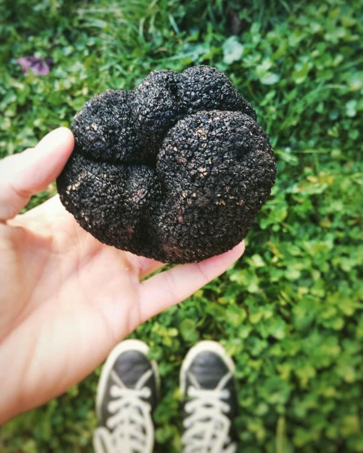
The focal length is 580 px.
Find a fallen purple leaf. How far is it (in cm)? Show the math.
Position in the image: (35, 64)
Opposite edges: (17, 62), (51, 67)
Span in the image = √((51 - 17)² + (67 - 62)²) = 34 px
Real span ≈ 5.5 cm
Distance = focal length × real span / span in the image = 580 × 5.5 / 34 = 93.8 cm
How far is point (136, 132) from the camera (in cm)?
63.8
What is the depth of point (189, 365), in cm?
81.7
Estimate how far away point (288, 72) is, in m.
0.847
